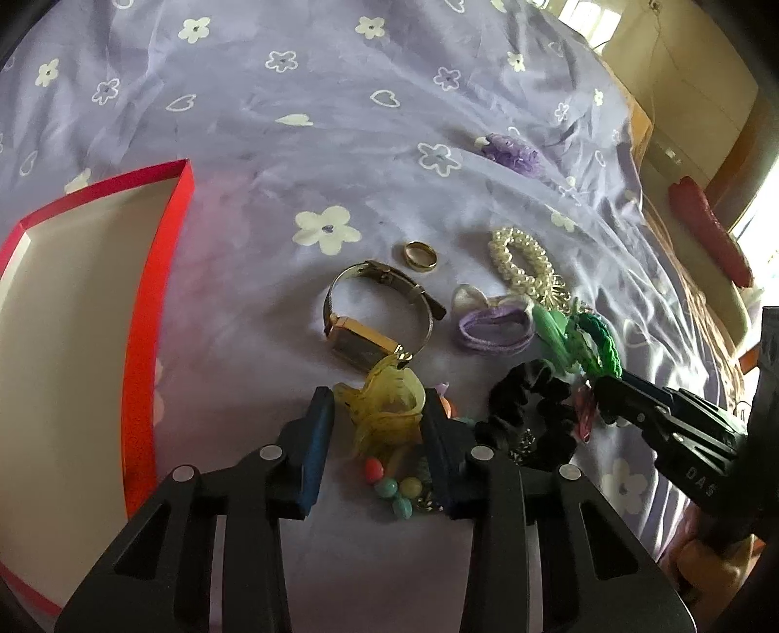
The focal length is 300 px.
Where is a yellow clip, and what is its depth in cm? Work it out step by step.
Position in the image: (385, 409)
Edge pixels: (351, 419), (424, 391)
Size in pixels = sqrt((424 - 351)^2 + (419 - 391)^2) = 78 px
Real size ≈ 3.0 cm
Depth = focal length * real size / size in pixels = 300 * 3.0 / 78 = 11.5 cm
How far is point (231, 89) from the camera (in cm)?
23.5
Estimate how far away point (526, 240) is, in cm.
21.4
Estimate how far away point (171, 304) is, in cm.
13.4
